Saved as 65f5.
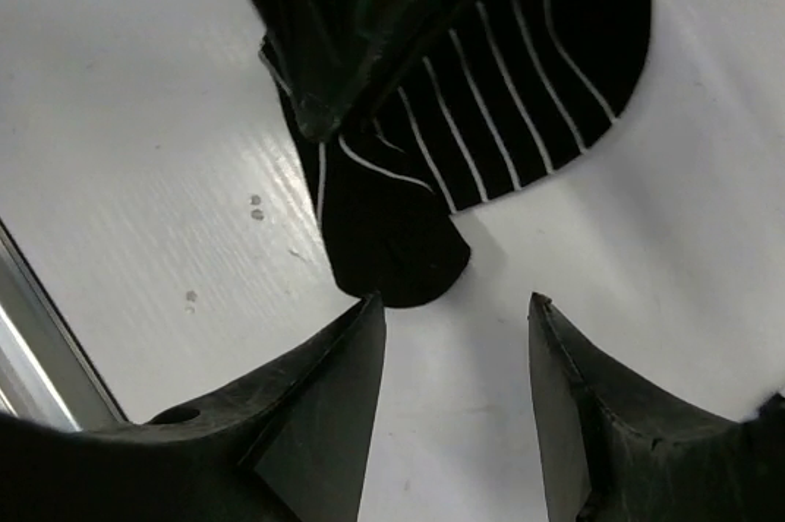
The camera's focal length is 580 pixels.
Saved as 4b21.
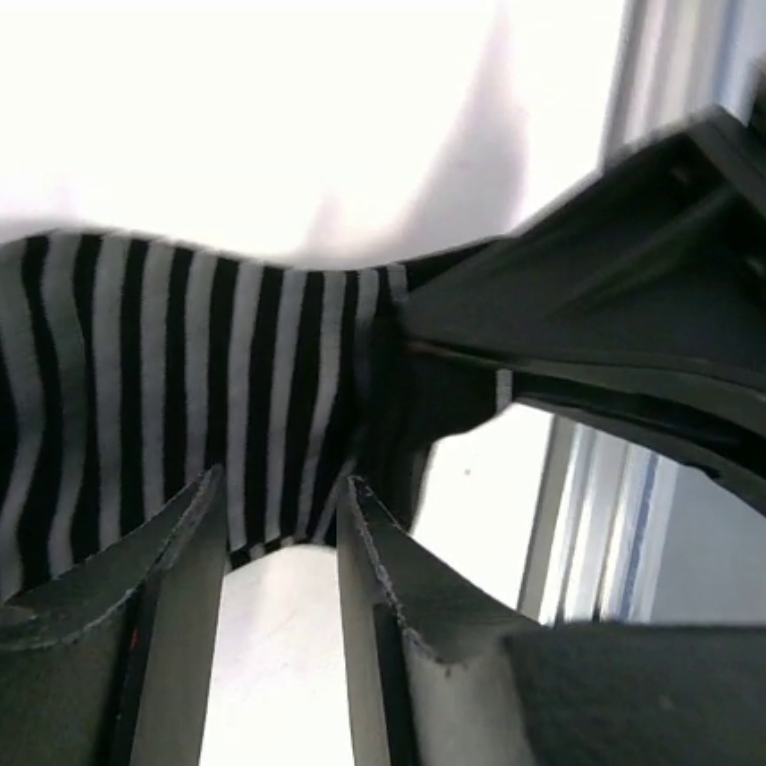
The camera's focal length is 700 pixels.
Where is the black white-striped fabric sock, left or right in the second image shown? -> left
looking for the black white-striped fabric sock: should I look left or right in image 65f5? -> right
